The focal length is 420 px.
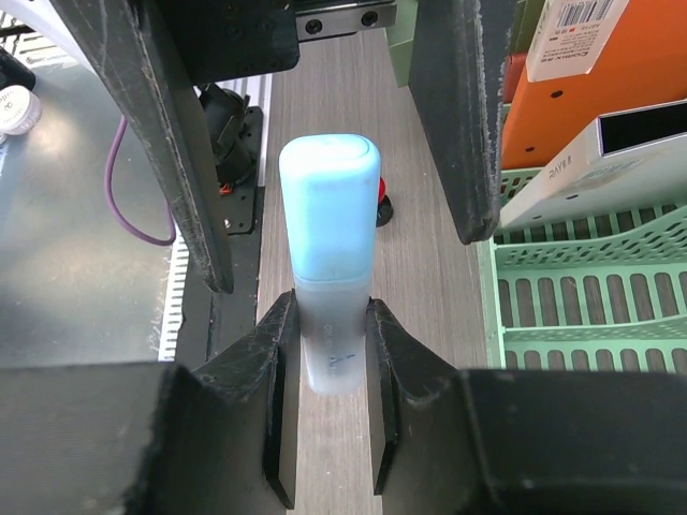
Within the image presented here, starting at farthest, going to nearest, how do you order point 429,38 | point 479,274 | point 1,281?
point 1,281
point 479,274
point 429,38

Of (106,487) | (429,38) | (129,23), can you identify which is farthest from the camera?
(429,38)

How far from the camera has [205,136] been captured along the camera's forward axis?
131 millimetres

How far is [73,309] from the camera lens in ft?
1.89

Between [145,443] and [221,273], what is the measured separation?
0.08 meters

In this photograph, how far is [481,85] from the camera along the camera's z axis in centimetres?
10.3

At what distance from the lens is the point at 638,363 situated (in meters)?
0.42

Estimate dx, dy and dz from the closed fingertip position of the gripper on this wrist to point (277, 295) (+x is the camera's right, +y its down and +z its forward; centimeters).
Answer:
(-8.2, 3.0, 37.7)

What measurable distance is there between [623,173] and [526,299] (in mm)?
250

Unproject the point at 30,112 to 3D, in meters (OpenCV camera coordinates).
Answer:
(-0.521, -0.240, 0.689)

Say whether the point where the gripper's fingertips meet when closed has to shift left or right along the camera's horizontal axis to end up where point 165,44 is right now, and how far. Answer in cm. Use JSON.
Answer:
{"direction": "left", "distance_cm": 4.2}

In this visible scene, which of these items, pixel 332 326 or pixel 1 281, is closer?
pixel 332 326

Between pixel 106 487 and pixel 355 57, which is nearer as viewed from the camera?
pixel 106 487

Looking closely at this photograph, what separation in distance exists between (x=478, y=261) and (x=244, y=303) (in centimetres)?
28.9

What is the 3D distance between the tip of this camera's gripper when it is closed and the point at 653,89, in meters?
0.31

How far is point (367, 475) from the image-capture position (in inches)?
17.38

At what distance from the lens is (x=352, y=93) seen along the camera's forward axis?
59.9 centimetres

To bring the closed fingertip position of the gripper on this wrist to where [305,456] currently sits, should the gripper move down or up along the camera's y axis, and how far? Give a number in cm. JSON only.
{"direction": "down", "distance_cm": 20.2}

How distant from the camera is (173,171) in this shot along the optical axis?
100 mm

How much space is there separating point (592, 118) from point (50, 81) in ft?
2.77

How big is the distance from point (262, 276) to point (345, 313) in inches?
16.57

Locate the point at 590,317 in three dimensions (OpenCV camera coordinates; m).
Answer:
(0.263, 0.064, 0.446)

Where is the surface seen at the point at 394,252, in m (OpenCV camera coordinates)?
(0.060, -0.005, 0.514)

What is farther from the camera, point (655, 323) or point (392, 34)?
point (392, 34)

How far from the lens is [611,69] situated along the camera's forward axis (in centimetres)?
28.4

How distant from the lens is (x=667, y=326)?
35.2 cm

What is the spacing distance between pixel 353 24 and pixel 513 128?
0.25 metres
